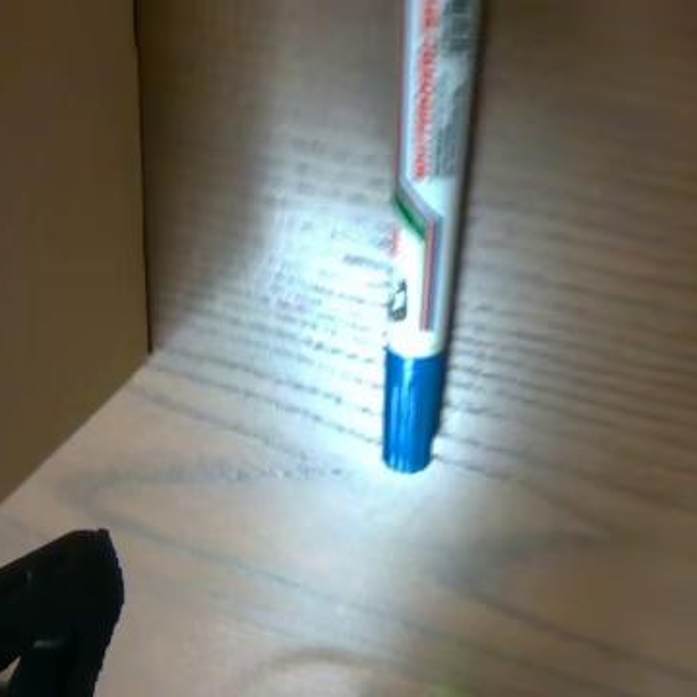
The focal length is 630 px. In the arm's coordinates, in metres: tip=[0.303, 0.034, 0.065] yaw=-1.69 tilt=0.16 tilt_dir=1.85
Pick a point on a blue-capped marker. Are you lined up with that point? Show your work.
Blue-capped marker: at (413, 415)
Spot straight below the gripper: (465, 338)
Gap right in the picture: about -0.012 m
Gap up in the picture: about -0.017 m
Picture right, in the arm's axes = (cos(yaw), sin(yaw)) = (cos(-1.69), sin(-1.69)) = (-0.119, -0.993)
Picture up, in the arm's axes = (-sin(yaw), cos(yaw)) = (0.993, -0.119)
Move = gap right * picture right + gap up * picture up = -0.012 * (-0.119, -0.993) + (-0.017) * (0.993, -0.119) = (-0.015, 0.014) m
New position = tip + move = (0.303, 0.034) + (-0.015, 0.014) = (0.288, 0.048) m
Length of the move = sqrt((-0.015)^2 + 0.014^2) = 0.021 m
Lined up (within 0.02 m)? 0.021 >= 0.02, so no
